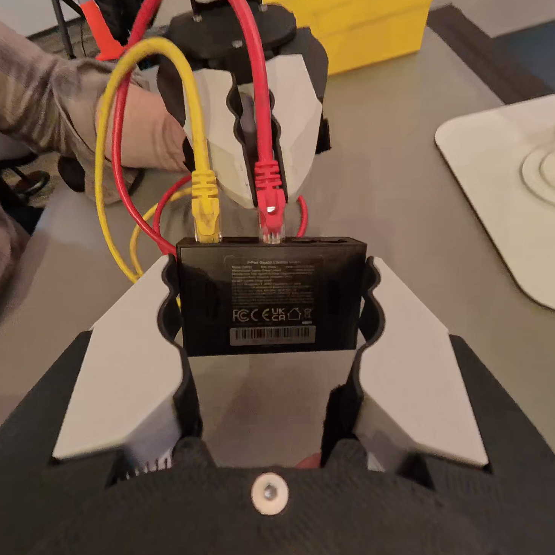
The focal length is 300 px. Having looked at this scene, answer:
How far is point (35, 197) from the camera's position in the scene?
6.388ft

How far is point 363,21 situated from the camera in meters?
0.383

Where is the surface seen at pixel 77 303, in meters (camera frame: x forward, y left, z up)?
(0.305, 0.205, -0.028)

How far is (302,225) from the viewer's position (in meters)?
0.286

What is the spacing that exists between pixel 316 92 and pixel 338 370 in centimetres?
16.9

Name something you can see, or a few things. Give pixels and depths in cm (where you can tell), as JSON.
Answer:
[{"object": "black switch", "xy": [270, 294], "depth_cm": 13.1}, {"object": "grey counter", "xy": [396, 197], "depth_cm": 28.9}, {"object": "yellow cord", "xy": [206, 205]}]

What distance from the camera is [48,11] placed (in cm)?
380.8

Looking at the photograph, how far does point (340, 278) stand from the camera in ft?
0.434

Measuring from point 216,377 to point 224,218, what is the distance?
0.554 feet

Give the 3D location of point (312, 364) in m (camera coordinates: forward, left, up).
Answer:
(0.220, -0.025, -0.064)

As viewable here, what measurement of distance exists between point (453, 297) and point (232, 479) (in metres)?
0.221

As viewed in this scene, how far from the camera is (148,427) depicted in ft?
0.204

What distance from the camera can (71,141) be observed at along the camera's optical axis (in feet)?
1.219

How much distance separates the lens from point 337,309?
13.5cm

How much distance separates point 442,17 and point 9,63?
21.86 inches
